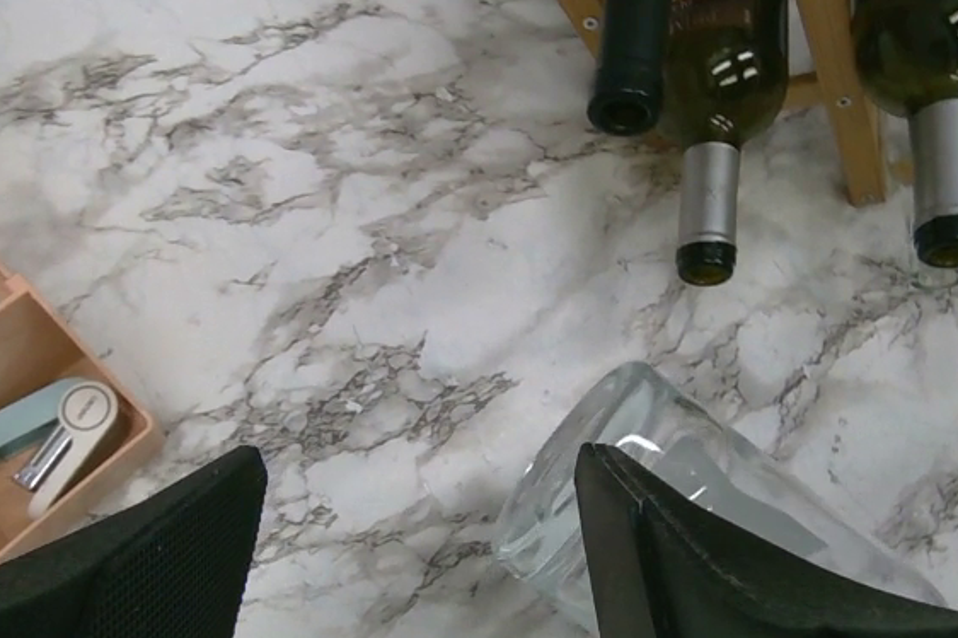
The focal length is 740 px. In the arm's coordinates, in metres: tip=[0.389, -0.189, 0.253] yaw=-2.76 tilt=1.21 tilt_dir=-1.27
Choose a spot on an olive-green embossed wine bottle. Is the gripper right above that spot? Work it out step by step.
Olive-green embossed wine bottle: pixel (952, 7)
Spot straight below the gripper: (336, 557)
Error right in the image ≈ 0.241 m
Error up in the image ≈ 0.218 m
Image right, in the arm's axes = (cos(yaw), sin(yaw)) = (cos(-2.76), sin(-2.76)) = (-0.928, -0.372)
Image up, in the arm's axes = (-sin(yaw), cos(yaw)) = (0.372, -0.928)
Move = error right · image right + error up · image up = 0.241 · (-0.928, -0.372) + 0.218 · (0.372, -0.928) = (-0.143, -0.292) m
Goal = tip + move = (0.389, -0.189) + (-0.143, -0.292) = (0.246, -0.481) m
Length of the move = √((-0.143)² + (-0.292)²) = 0.325 m
Lined up (within 0.02 m)? 0.325 ≥ 0.02, so no
